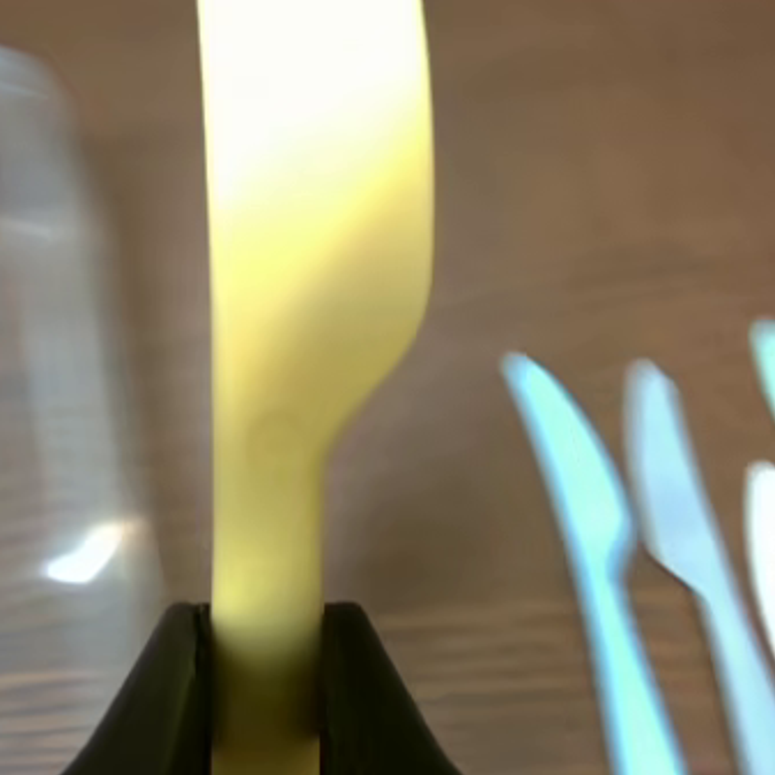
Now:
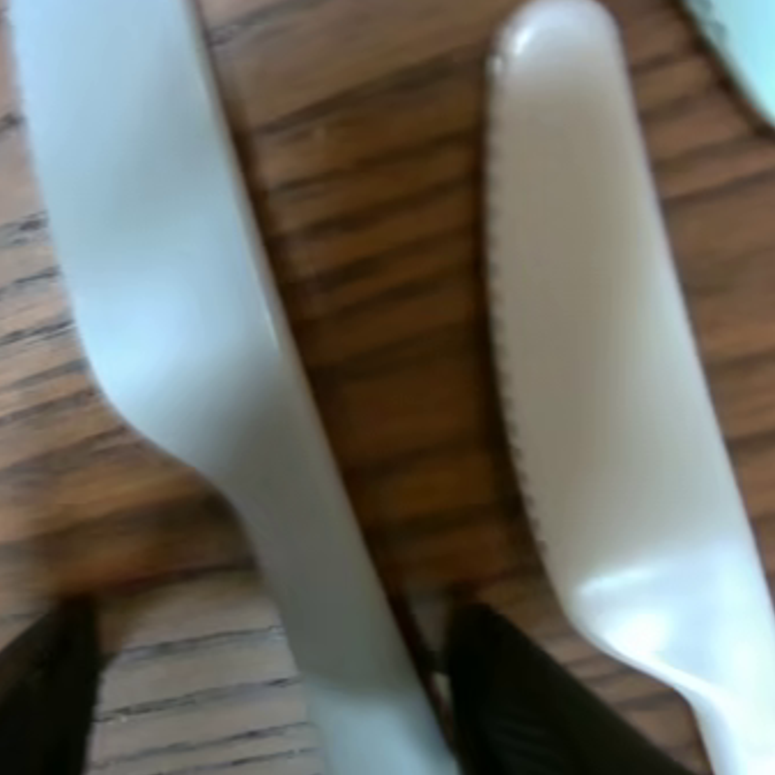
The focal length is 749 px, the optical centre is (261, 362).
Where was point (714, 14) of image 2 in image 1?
out of view
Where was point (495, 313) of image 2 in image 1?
[754, 552]
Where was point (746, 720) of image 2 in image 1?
out of view
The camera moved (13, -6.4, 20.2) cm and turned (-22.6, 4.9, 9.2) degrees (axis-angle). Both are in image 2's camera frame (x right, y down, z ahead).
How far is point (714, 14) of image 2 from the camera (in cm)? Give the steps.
Same point in image 1: out of view, so can't triangulate
Depth ≈ 7.4 cm
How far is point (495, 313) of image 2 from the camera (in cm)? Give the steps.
Same point in image 1: (754, 552)
Lens distortion: small
With the camera's turn undone = (754, 552) rotated by (22.6, -4.9, -9.2) degrees = (666, 179)
Parallax in x = 666 − 495 = 171 px
Pixels from centre = 666 − 261 = 405 px
Depth = (focal length × move right − pixels from centre × move ahead) / parallax = (749 × 13 − 405 × 20.2) / 171 = (9737 − 8181) / 171 = 1556 / 171 = 9.1 cm
